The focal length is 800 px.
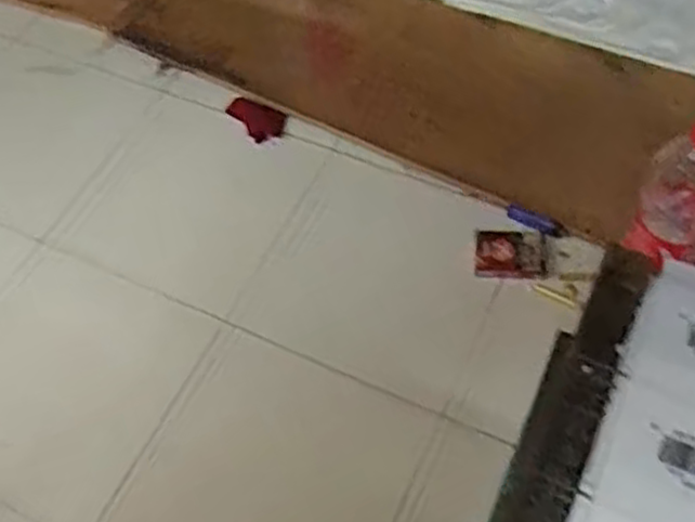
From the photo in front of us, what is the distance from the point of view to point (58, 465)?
1.019 metres

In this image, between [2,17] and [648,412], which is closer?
[648,412]

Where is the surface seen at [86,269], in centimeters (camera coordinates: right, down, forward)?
(-36.4, 1.1, 113.2)

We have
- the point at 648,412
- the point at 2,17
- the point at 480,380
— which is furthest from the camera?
the point at 2,17

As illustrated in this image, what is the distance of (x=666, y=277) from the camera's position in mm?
667

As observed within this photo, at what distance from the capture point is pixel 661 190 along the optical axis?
800 millimetres

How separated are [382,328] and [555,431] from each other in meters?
0.402

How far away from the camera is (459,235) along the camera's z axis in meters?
1.092

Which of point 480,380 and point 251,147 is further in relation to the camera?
point 251,147

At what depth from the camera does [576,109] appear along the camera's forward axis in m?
1.219

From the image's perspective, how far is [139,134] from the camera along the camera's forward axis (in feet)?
4.047

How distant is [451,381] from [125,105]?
0.674 meters

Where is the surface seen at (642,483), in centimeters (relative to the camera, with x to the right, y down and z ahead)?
(21.5, 16.2, 58.3)

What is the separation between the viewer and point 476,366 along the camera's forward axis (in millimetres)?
1043

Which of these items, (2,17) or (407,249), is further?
(2,17)

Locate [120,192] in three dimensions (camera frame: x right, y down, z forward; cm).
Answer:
(-34.5, -10.5, 123.0)

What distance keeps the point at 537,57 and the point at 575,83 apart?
74 mm

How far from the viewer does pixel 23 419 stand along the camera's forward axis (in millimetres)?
1067

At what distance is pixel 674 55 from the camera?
1.104 meters

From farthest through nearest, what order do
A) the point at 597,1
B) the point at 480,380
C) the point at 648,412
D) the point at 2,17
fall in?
the point at 2,17 > the point at 597,1 > the point at 480,380 > the point at 648,412

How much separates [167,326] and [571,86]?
701 mm

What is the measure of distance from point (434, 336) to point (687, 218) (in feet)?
1.189

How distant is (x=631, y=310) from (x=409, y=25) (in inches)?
28.17
